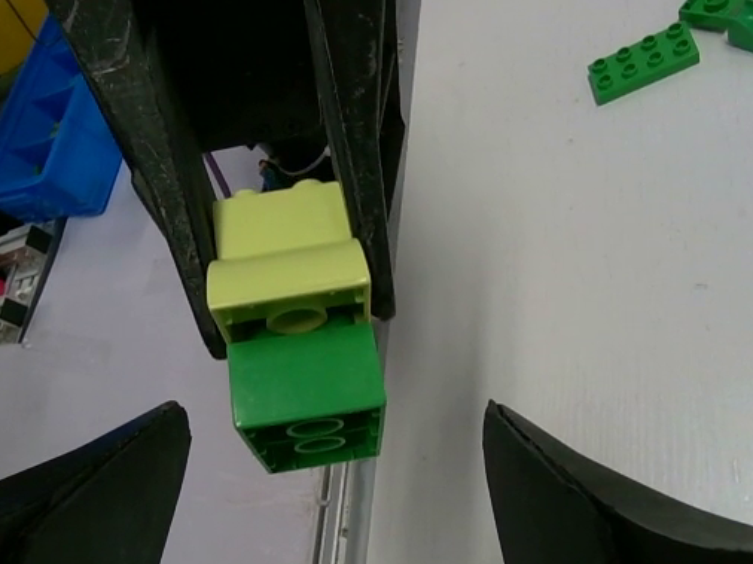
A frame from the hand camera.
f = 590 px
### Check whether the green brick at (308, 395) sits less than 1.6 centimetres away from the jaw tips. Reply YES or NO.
NO

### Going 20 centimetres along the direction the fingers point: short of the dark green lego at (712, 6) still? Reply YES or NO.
YES

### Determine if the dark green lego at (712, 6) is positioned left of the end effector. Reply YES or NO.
NO

